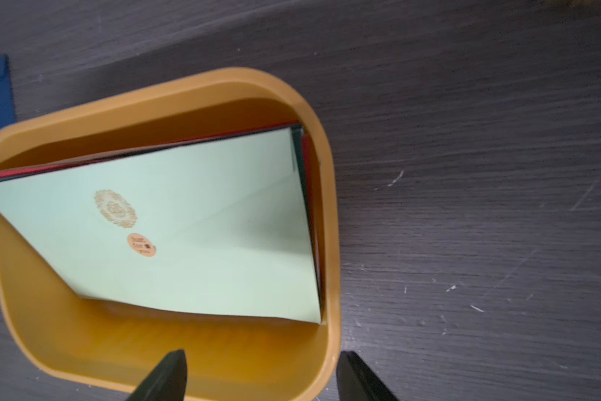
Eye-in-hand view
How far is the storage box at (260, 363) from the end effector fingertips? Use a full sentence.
The gap between the jaw tips and the storage box at (260, 363) is about 71 millimetres.
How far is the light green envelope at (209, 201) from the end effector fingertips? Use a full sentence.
The gap between the jaw tips and the light green envelope at (209, 201) is about 75 millimetres.
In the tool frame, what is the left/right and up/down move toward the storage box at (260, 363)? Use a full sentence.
The in-plane displacement from the gripper axis to the storage box at (260, 363) amounts to 6 millimetres to the left and 58 millimetres down.
